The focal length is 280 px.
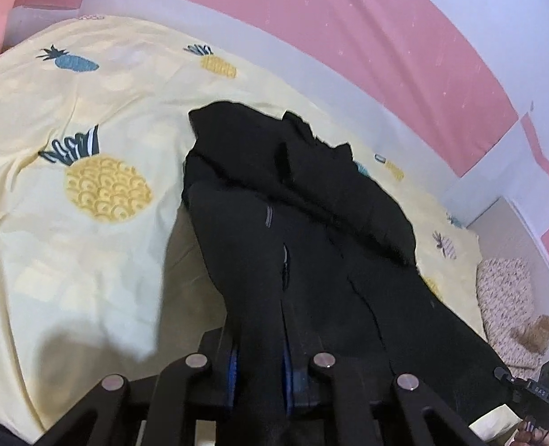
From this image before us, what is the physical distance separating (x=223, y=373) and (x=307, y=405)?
2.7 centimetres

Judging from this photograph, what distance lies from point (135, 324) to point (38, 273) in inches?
4.15

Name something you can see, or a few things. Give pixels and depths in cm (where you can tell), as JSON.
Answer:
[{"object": "yellow pineapple-print bed sheet", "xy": [16, 218]}, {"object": "patterned cushion", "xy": [507, 299]}, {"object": "large black garment", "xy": [306, 213], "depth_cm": 43.9}]

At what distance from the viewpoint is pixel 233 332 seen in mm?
95

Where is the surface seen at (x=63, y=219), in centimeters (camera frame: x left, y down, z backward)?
(21.8, -0.7, -22.5)

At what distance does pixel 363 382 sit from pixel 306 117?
83.0 cm

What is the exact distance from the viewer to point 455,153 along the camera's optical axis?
39.42 inches

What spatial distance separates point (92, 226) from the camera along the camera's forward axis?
0.800 feet

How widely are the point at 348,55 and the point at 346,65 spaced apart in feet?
0.128

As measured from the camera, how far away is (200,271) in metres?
0.294

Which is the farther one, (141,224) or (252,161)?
(252,161)

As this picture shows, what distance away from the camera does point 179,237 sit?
0.305 metres

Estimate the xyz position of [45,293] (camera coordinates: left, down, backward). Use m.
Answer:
(0.199, 0.060, -0.172)

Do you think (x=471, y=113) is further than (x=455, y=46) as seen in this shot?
Yes

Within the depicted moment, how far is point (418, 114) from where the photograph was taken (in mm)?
903

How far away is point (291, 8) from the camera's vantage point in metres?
0.679

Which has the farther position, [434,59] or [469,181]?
[469,181]

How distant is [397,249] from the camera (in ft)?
1.652
